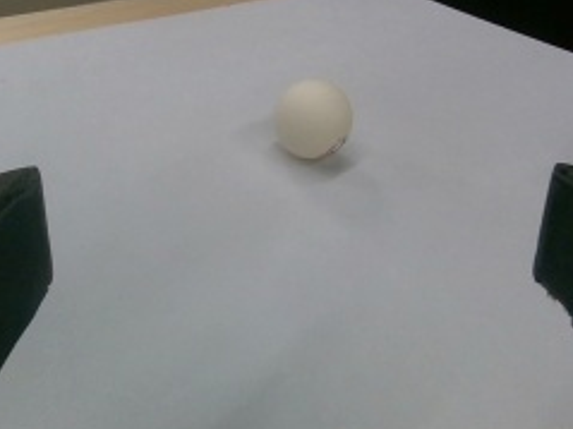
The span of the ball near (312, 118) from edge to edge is 3.7 cm.
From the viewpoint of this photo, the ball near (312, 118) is 24.5 cm away.
